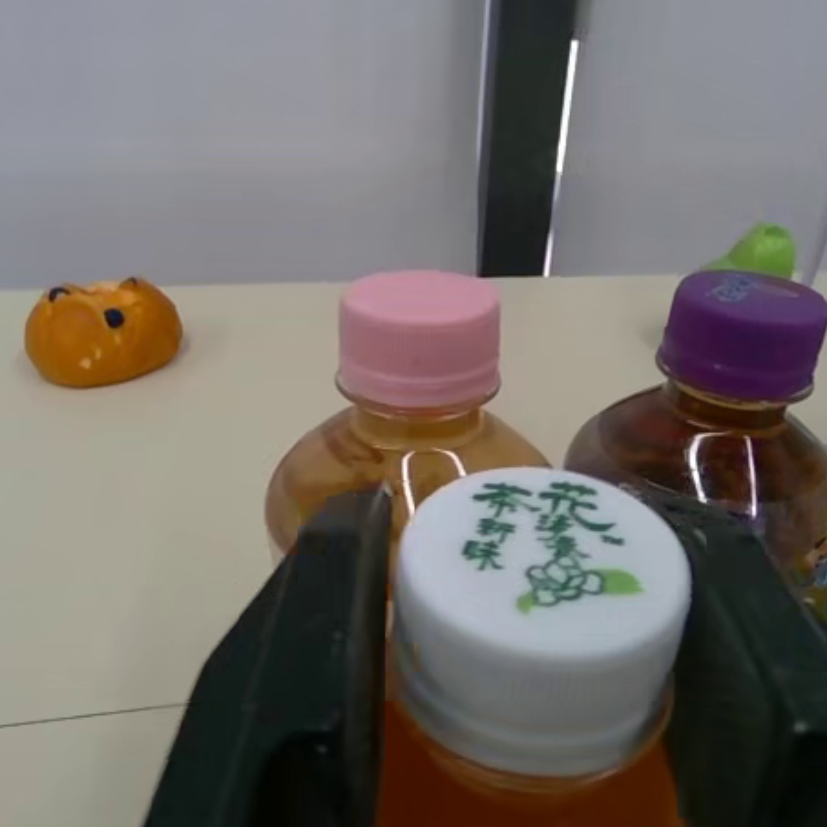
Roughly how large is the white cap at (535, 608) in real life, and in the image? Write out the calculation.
Real size ≈ 3.4 cm
Edge pixels: (496, 767), (570, 473)
Apparent size = √((570 - 496)² + (767 - 473)²) = 303 px
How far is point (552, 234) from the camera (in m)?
0.751
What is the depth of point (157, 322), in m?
0.420
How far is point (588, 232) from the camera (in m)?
0.756
